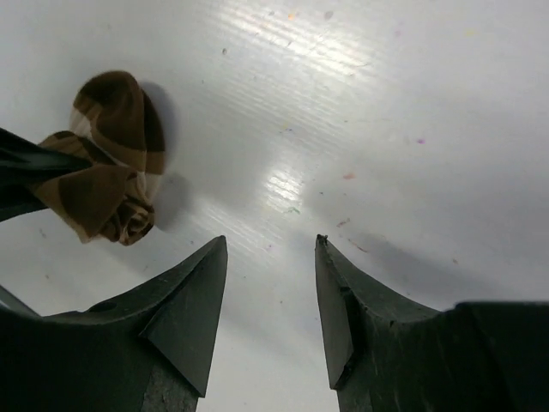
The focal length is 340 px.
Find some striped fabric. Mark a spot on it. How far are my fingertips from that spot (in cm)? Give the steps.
Where the fingertips would meet: at (269, 246), depth ≈ 14.9 cm
Striped fabric: at (104, 201), depth ≈ 18.9 cm
Forward = object depth − fingertip depth = 18.9 − 14.9 = 4.0 cm
Right of the fingertips ≈ -9.5 cm
Down from the fingertips ≈ -2.0 cm
Distance = √(forward² + right² + down²) = √(4.0² + (-9.5)² + (-2.0)²) = 10.5 cm
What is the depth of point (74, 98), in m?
0.244
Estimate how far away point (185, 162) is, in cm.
22.3
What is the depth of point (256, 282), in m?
0.224
